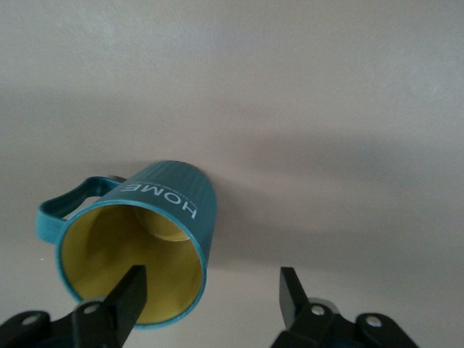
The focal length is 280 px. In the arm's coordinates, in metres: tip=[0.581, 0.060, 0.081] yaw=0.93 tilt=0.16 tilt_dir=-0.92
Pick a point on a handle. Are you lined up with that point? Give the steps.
Handle: pixel (51, 221)
Going straight down, the gripper lands at: (224, 217)
Gap right in the picture ≈ -0.092 m
Gap up in the picture ≈ 0.036 m
Picture right, in the arm's axes = (cos(yaw), sin(yaw)) = (cos(0.93), sin(0.93)) = (0.598, 0.802)
Picture up, in the arm's axes = (-sin(yaw), cos(yaw)) = (-0.802, 0.598)
Move = gap right × picture right + gap up × picture up = -0.092 × (0.598, 0.802) + 0.036 × (-0.802, 0.598) = (-0.084, -0.052) m
Goal = tip + move = (0.581, 0.060) + (-0.084, -0.052) = (0.497, 0.008) m
Length of the move = √((-0.084)² + (-0.052)²) = 0.099 m
Lined up (within 0.02 m)? 0.099 ≥ 0.02, so no
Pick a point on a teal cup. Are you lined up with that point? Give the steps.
Teal cup: pixel (152, 220)
Going straight down, the gripper lands at: (224, 217)
Gap right in the picture ≈ -0.063 m
Gap up in the picture ≈ -0.001 m
Picture right, in the arm's axes = (cos(yaw), sin(yaw)) = (cos(0.93), sin(0.93)) = (0.598, 0.802)
Picture up, in the arm's axes = (-sin(yaw), cos(yaw)) = (-0.802, 0.598)
Move = gap right × picture right + gap up × picture up = -0.063 × (0.598, 0.802) + (-0.001) × (-0.802, 0.598) = (-0.037, -0.051) m
Goal = tip + move = (0.581, 0.060) + (-0.037, -0.051) = (0.544, 0.009) m
Length of the move = √((-0.037)² + (-0.051)²) = 0.063 m
Lined up (within 0.02 m)? 0.063 ≥ 0.02, so no
